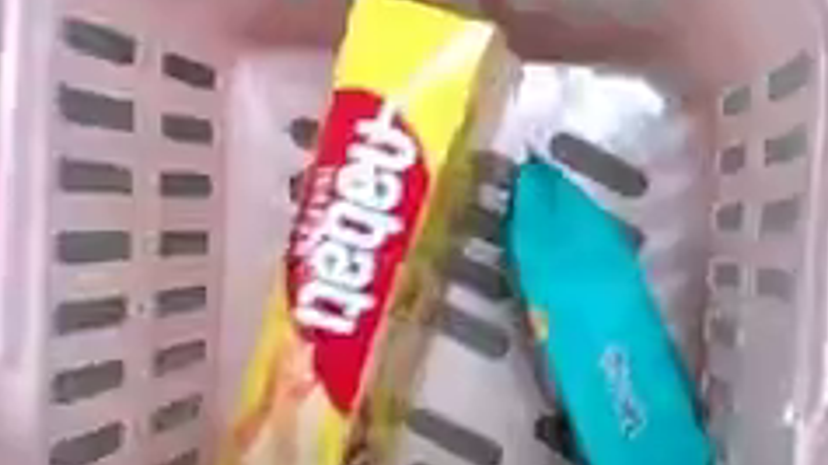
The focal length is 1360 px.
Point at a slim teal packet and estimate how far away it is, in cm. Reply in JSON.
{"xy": [613, 365], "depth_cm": 40.0}
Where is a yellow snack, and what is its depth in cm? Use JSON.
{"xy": [417, 85], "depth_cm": 34.5}
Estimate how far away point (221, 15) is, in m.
0.40
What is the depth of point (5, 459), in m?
0.30
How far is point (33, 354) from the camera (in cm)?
30.5
